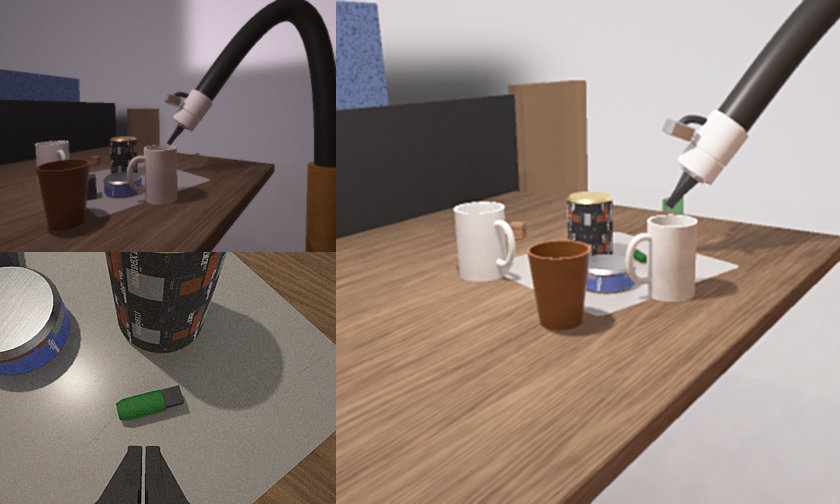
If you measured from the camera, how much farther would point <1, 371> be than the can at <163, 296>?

Around 4 cm

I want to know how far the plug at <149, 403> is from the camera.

Around 19 cm

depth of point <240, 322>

Around 24 cm

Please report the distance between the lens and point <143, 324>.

Around 18 cm

